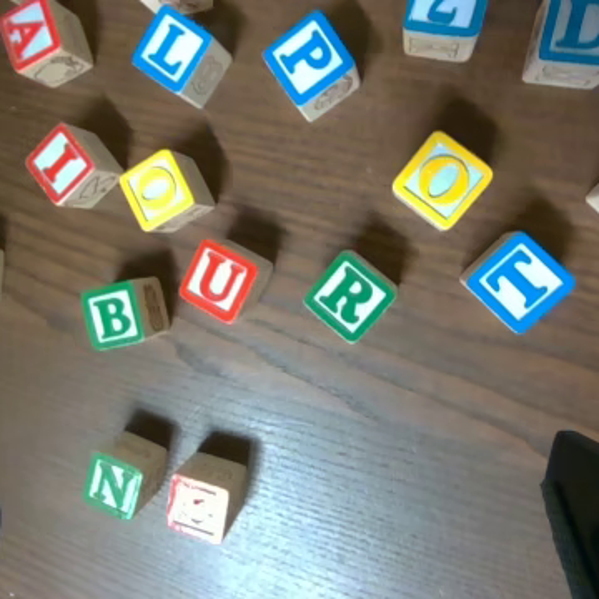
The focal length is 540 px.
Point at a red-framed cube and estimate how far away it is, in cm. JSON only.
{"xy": [228, 275], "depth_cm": 24.5}
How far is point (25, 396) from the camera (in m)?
0.32
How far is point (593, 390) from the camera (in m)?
0.24
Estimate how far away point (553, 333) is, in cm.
23.9
